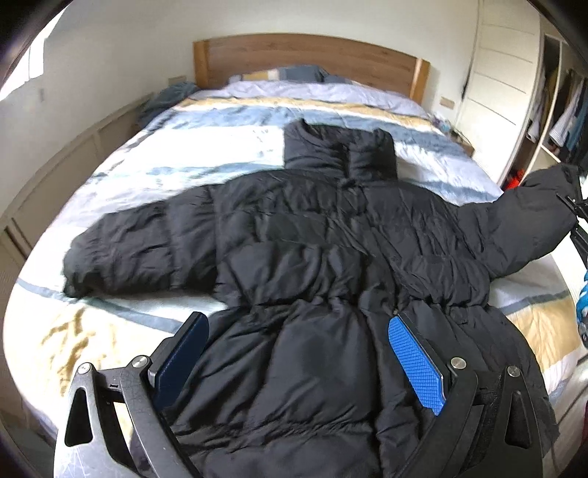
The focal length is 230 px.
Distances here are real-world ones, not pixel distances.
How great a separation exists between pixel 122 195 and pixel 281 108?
826mm

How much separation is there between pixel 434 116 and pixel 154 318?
2.255 metres

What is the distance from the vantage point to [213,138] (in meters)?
0.674

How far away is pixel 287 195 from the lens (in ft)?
1.308

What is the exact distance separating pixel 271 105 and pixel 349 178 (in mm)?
870

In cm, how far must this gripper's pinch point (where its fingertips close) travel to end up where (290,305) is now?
13.4

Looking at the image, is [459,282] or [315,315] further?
[459,282]

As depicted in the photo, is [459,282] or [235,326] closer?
[235,326]

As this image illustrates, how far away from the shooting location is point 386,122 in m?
0.987

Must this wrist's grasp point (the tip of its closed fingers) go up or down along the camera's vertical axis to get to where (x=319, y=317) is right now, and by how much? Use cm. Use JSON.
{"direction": "down", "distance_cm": 3.7}

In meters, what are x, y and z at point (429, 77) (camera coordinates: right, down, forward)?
(1.118, -1.480, 1.268)

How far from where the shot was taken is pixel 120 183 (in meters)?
0.483

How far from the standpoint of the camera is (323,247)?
0.320 m

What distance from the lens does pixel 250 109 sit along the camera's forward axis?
932 millimetres

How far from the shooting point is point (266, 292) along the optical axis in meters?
0.259

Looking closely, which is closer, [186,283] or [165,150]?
[186,283]

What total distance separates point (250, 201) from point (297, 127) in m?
0.264

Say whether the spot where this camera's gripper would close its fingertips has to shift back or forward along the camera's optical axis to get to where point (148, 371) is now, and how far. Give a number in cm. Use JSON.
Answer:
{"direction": "back", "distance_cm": 7.1}

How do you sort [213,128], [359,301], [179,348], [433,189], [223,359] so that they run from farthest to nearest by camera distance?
[213,128] → [433,189] → [359,301] → [223,359] → [179,348]

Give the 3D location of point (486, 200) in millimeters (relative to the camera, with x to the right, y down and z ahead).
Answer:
(648, -172, 566)

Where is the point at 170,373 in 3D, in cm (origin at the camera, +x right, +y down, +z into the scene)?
(-4.8, 4.6, 6.6)

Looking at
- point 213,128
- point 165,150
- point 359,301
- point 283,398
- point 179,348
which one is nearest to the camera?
point 179,348

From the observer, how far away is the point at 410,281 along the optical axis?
298 mm

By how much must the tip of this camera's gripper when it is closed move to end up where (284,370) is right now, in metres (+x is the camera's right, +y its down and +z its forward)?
(-0.013, 0.079, 0.063)

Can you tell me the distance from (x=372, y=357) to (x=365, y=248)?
0.194 m

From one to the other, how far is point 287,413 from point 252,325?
0.103 m

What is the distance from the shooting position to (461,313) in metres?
0.270
